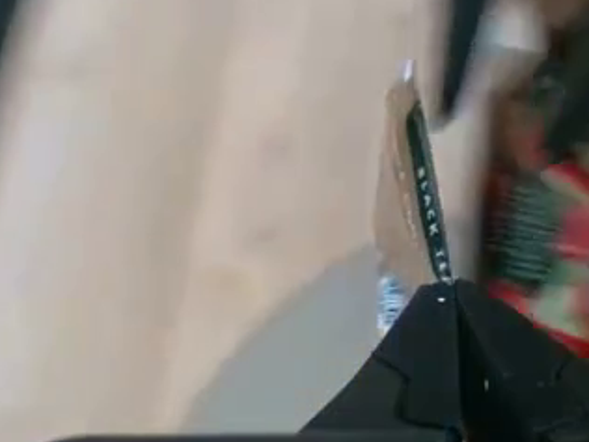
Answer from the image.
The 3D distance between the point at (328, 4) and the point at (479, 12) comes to 248 mm.
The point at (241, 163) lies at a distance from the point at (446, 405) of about 289 mm.
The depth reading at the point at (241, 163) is 344 mm.
